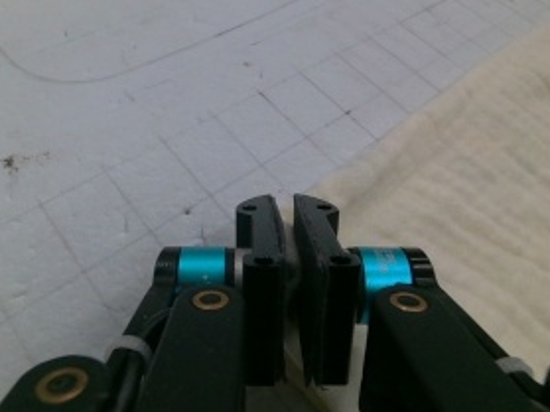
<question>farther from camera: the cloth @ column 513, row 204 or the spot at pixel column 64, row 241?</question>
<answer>cloth @ column 513, row 204</answer>
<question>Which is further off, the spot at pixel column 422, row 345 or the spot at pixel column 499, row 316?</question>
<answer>spot at pixel column 499, row 316</answer>
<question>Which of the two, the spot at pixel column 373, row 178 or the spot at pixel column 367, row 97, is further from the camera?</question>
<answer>spot at pixel column 367, row 97</answer>
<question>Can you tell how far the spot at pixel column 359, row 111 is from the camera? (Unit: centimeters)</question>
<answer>15.3</answer>
